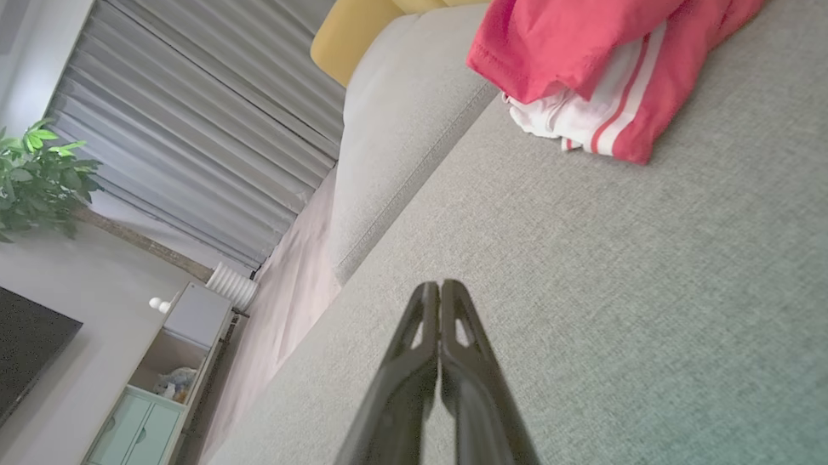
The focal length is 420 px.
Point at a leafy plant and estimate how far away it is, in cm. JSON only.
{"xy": [36, 181], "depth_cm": 260.0}
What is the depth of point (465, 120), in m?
0.598
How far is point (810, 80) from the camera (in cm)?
15.0
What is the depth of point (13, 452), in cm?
182.1
